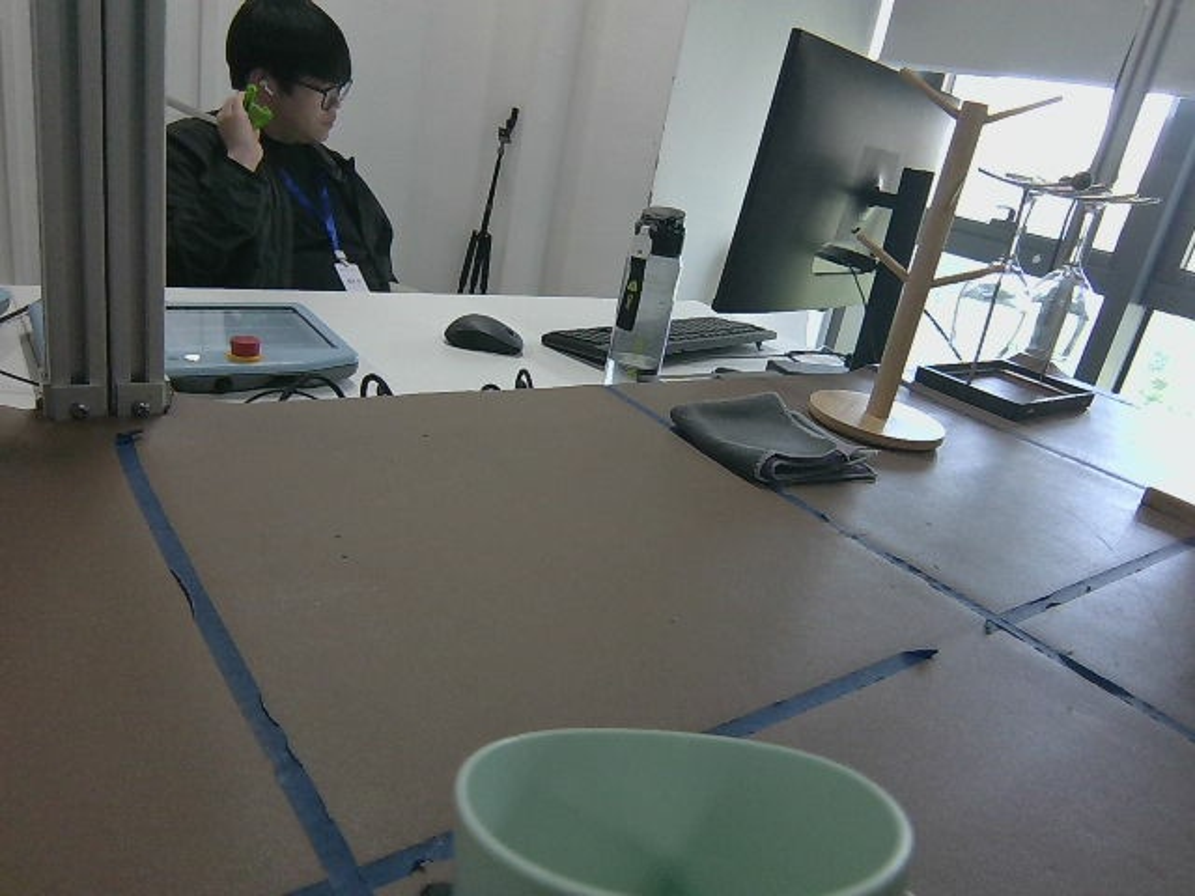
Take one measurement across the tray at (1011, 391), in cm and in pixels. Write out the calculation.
Physical size ≈ 17.6 cm
Edge pixels: (929, 366), (1074, 410)
Size in pixels = √((1074 - 929)² + (410 - 366)²) = 152 px
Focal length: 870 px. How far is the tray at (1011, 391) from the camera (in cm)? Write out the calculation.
Distance = focal length · physical size / size in pixels = 870 · 17.6 / 152 = 100.7 cm
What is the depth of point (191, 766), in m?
0.300
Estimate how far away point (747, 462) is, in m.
0.647
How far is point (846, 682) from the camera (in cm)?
42.1
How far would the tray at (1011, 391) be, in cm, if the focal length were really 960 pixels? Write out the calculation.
Distance = focal length · physical size / size in pixels = 960 · 17.6 / 152 = 111.2 cm
